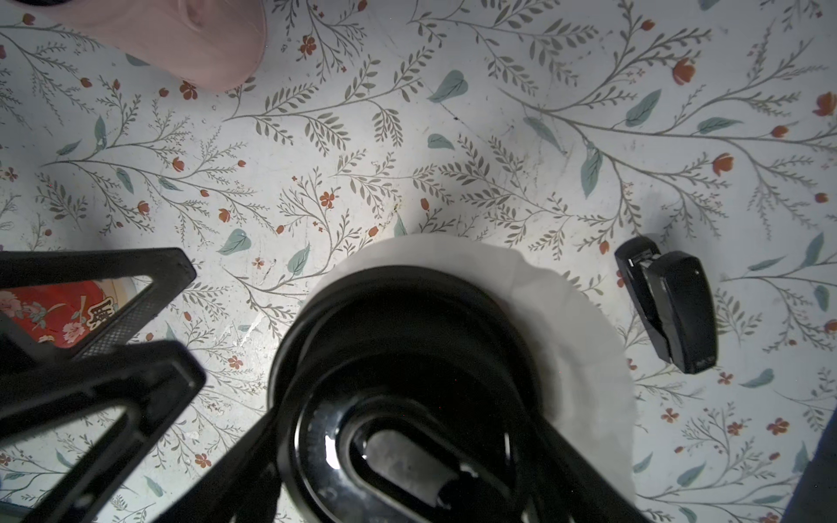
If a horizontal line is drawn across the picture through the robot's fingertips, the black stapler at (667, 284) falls above it.
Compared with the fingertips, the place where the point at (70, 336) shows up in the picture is higher.
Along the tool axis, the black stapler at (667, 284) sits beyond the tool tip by 12 centimeters.
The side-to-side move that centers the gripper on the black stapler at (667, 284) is 18 centimeters right.
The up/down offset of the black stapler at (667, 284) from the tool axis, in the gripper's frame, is 2 centimeters down.
